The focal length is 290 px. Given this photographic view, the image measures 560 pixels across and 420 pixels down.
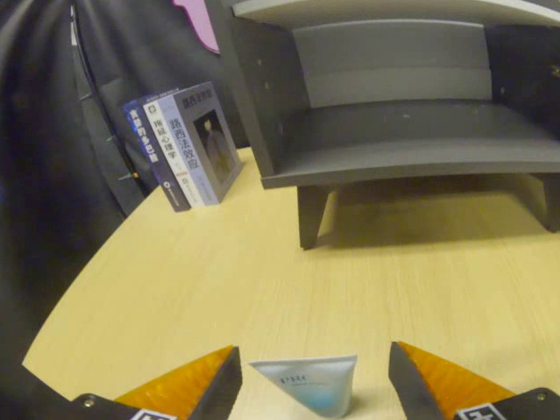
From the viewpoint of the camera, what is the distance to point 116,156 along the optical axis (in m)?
0.771

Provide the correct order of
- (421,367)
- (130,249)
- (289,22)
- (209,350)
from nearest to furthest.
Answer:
(421,367), (209,350), (289,22), (130,249)

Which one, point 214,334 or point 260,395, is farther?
point 214,334

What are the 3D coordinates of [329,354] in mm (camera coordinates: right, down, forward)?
(42, 149, 229)

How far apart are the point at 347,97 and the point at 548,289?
0.467 m

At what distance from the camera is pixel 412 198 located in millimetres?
404

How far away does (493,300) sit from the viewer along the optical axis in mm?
216

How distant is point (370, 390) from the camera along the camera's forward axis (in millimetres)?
184

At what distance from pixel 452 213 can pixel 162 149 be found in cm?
49.1

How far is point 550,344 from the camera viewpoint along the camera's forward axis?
0.144m

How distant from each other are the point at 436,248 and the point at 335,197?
196 millimetres

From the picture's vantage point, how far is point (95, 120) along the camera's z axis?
70.8 cm

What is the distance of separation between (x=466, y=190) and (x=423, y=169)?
210 millimetres

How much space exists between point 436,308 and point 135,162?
0.875 metres

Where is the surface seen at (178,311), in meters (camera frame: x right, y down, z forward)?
(-0.132, 0.142, 0.333)

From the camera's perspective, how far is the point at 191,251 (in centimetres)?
44.3

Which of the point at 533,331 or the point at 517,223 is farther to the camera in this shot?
the point at 517,223

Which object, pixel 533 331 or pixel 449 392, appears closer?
pixel 449 392

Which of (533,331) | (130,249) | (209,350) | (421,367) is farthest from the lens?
(130,249)

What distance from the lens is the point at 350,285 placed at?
0.296 meters

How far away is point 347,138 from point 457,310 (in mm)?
253

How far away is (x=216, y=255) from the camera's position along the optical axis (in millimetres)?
414

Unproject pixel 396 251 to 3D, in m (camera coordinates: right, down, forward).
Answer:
(0.137, 0.055, 0.320)
